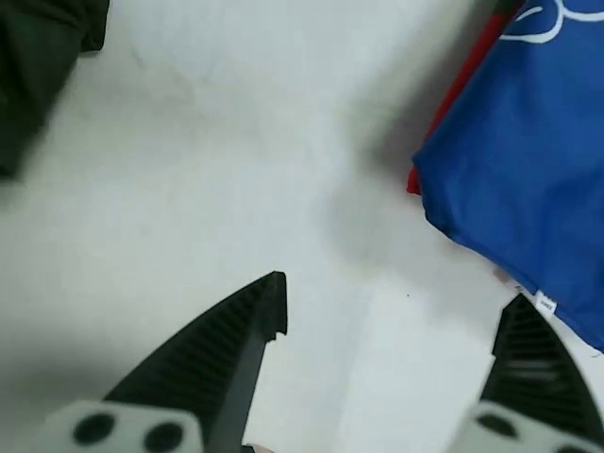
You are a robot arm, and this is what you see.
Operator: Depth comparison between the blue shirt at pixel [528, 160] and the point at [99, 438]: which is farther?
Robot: The blue shirt at pixel [528, 160]
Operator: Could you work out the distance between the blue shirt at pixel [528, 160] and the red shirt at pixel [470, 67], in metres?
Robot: ~0.055 metres
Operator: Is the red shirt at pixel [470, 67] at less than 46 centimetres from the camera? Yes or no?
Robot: Yes
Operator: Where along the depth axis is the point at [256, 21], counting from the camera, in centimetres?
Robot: ~21.4 centimetres
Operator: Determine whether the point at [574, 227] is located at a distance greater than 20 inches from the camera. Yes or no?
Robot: No
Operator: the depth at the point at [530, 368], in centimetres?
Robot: ~8.9 centimetres
